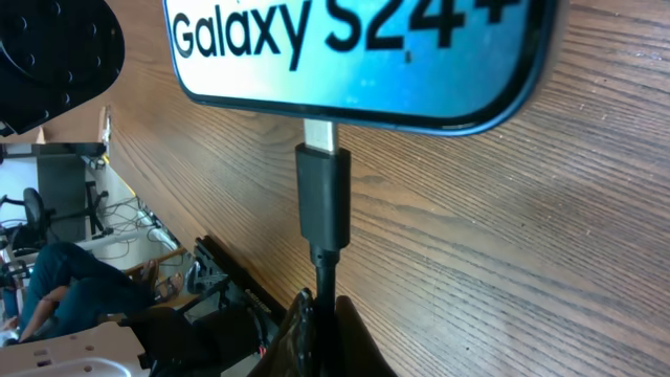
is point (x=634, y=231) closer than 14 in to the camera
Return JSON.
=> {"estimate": true}
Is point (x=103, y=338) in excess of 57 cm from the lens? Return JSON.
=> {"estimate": false}
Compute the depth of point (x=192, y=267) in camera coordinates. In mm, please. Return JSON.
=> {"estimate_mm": 484}
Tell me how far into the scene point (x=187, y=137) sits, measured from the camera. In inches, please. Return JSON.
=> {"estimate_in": 19.9}
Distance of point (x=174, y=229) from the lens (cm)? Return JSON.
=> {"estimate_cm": 57.2}
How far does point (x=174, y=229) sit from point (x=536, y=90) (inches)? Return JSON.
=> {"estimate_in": 24.2}
